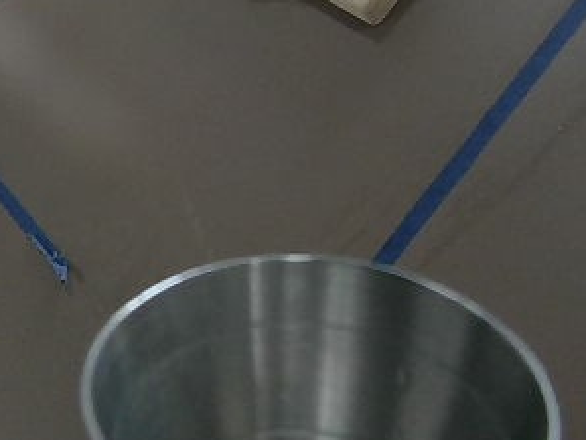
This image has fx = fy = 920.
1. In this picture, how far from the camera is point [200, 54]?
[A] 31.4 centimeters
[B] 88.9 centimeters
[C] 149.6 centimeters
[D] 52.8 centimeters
D
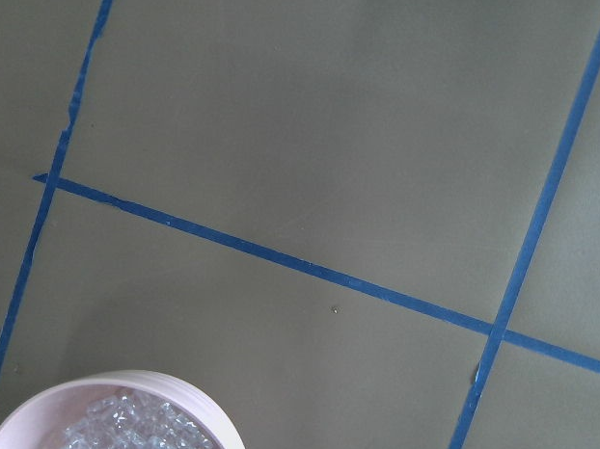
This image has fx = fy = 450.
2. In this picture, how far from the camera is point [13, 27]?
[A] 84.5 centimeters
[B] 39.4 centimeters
B
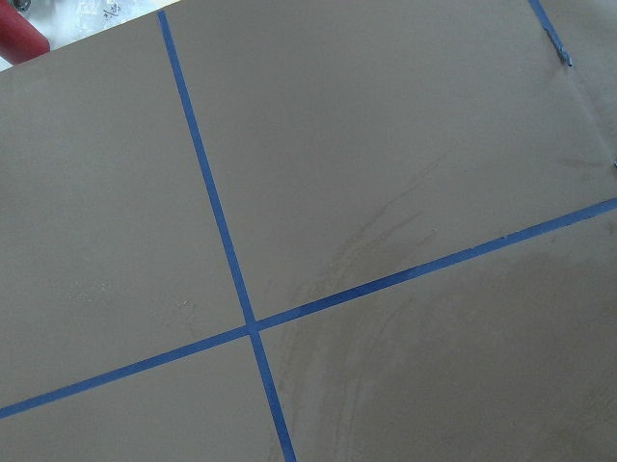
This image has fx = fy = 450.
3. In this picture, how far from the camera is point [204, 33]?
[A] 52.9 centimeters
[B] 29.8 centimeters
A
